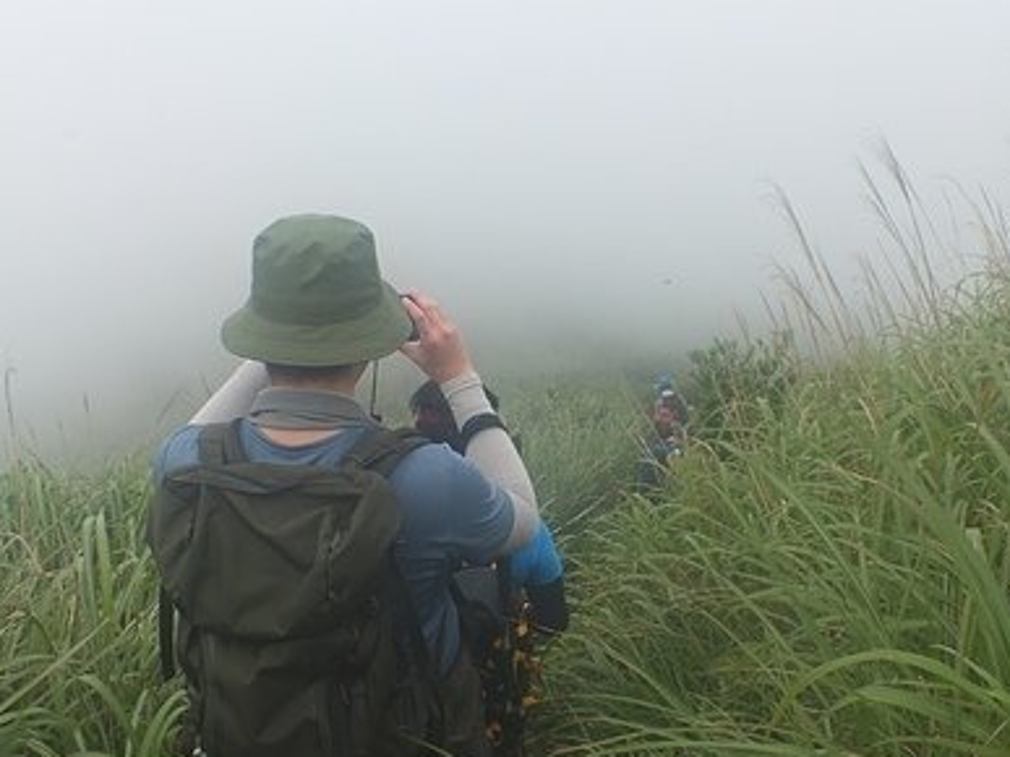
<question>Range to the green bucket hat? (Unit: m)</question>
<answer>1.73 m</answer>
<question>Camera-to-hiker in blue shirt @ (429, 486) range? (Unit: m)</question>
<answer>1.66 m</answer>
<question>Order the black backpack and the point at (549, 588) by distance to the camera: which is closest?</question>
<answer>the black backpack</answer>
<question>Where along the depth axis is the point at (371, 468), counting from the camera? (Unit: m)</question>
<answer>1.66 m</answer>
